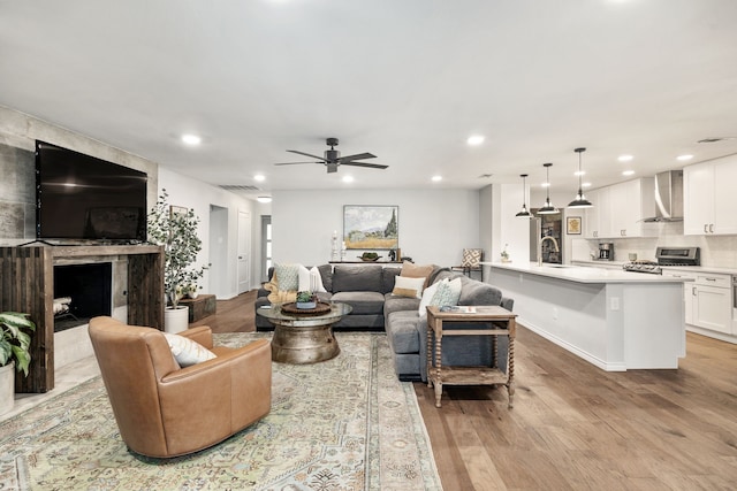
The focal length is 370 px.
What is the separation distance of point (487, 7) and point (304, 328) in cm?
304

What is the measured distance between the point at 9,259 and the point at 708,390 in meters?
5.96

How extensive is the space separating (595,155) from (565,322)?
7.37 ft

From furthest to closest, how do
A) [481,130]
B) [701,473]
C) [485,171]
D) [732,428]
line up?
[485,171], [481,130], [732,428], [701,473]

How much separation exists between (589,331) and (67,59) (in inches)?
199

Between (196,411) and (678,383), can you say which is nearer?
(196,411)

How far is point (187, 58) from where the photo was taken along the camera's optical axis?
2.36 m

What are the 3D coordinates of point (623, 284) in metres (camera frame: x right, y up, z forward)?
(2.54, -0.39, 3.66)

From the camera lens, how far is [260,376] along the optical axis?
2371 millimetres

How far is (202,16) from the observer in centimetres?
193

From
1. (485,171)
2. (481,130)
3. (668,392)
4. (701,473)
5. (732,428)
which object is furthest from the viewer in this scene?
(485,171)

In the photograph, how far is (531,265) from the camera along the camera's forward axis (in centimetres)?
591

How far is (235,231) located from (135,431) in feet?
22.3

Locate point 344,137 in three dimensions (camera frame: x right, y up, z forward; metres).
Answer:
(-0.26, 1.19, 4.04)

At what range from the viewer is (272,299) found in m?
5.04

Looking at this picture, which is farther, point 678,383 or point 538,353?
point 538,353

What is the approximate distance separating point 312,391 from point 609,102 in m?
3.45

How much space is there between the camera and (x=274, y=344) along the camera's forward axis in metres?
3.87

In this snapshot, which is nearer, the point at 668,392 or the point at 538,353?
the point at 668,392

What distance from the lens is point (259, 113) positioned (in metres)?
3.35

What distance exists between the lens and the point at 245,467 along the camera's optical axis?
6.61 feet

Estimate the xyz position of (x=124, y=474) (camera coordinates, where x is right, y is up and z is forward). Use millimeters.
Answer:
(-1298, -1221, 1957)

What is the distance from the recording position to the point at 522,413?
106 inches
